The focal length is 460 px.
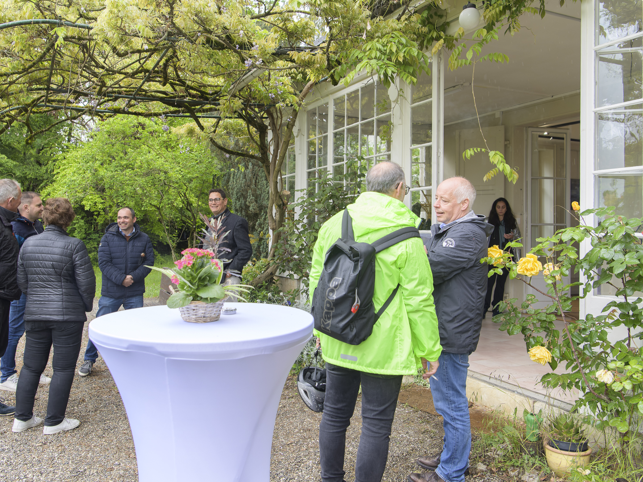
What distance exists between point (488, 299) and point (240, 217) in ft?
11.6

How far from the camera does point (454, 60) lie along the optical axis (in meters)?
3.74

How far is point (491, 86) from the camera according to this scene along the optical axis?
5919 mm

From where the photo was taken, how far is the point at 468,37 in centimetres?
427

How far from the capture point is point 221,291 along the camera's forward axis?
72.2 inches

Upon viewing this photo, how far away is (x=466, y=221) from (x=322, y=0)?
2.54 metres

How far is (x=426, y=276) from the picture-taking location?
6.51 feet

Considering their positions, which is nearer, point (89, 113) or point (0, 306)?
point (0, 306)

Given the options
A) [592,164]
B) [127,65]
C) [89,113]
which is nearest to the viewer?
[592,164]

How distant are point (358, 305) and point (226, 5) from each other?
3.58 meters

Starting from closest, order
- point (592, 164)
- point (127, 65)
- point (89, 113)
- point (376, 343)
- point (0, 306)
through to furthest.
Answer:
point (376, 343) → point (592, 164) → point (0, 306) → point (127, 65) → point (89, 113)

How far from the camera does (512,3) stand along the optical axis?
335 cm

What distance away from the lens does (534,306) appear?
6.28m

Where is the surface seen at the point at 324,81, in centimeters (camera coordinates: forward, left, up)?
(619, -4, 214)

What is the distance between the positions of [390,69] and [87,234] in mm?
18447

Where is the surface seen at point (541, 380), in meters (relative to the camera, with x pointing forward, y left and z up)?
(2.46, -1.17, -0.74)

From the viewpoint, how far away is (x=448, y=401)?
232 centimetres

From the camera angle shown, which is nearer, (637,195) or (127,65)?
(637,195)

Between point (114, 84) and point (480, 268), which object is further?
point (114, 84)

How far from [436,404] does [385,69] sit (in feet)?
8.56

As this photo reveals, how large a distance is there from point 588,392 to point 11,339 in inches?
178

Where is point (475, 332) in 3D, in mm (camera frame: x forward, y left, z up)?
(2299, -766, -455)

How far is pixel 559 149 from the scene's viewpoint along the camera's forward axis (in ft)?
22.3
